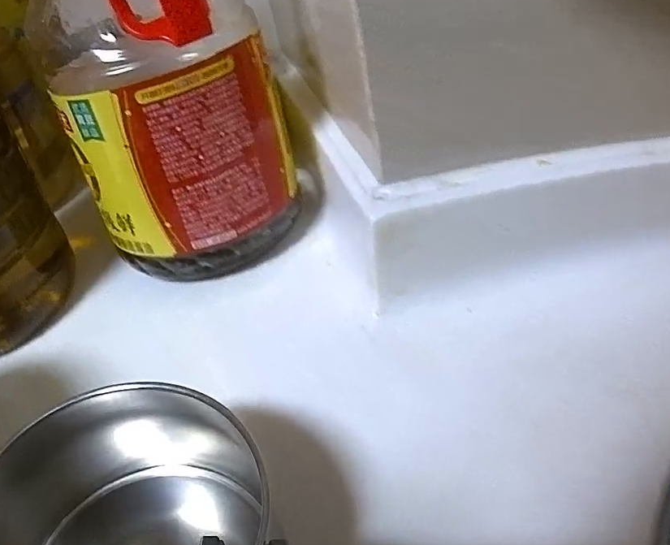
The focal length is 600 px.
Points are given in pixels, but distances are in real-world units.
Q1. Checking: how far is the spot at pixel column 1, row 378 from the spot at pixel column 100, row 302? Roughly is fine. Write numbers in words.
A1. Seventy-one millimetres.

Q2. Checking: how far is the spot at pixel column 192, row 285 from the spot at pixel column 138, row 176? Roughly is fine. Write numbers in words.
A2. Seventy-three millimetres.

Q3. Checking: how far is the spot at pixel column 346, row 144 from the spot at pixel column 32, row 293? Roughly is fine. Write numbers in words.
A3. One hundred eighty-six millimetres.

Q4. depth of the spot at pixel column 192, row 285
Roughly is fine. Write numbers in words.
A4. Three hundred twenty-six millimetres.

